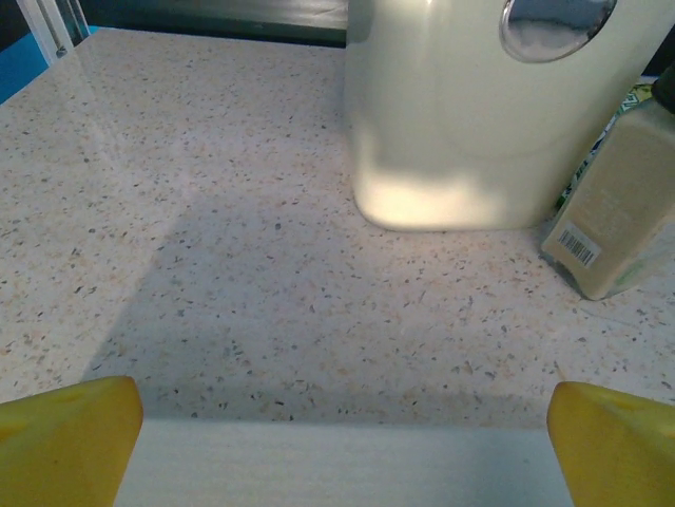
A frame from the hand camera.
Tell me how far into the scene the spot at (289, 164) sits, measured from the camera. 268 millimetres
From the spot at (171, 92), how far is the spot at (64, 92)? 82 millimetres
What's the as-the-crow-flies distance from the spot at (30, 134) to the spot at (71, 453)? 288 millimetres
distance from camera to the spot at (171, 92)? 326 millimetres
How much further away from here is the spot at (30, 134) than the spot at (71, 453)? 206 millimetres
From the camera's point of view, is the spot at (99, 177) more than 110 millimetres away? yes
